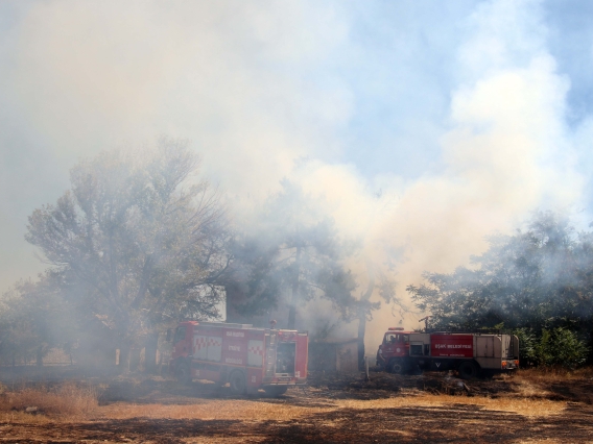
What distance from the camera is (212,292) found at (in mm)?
36496

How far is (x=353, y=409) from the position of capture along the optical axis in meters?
20.4

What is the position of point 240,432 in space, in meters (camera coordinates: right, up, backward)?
(-1.46, -5.49, -14.60)

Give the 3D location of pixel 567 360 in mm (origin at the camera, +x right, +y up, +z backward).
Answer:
(16745, -8561, -35007)

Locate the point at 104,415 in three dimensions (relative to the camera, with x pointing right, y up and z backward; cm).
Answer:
(-596, -603, -1734)

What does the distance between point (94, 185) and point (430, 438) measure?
2123 cm

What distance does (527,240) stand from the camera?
1574 inches

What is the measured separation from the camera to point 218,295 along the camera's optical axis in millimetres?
36784

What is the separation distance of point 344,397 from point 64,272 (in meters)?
16.1

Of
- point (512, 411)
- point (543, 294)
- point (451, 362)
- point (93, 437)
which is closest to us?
point (93, 437)

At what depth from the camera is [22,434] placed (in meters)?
13.6

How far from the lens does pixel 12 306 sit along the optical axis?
4340 centimetres

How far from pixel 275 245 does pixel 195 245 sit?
25.6ft

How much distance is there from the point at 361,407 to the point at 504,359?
13691 millimetres

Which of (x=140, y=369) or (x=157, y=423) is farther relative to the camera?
(x=140, y=369)

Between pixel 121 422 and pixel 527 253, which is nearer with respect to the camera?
pixel 121 422

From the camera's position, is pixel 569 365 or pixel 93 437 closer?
pixel 93 437

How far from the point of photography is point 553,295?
3881 cm

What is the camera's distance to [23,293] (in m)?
41.6

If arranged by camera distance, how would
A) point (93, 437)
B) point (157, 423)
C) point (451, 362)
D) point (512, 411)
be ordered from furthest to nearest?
1. point (451, 362)
2. point (512, 411)
3. point (157, 423)
4. point (93, 437)

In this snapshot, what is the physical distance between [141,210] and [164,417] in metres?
14.1

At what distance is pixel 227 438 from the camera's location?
44.4 feet

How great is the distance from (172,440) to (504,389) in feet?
60.1
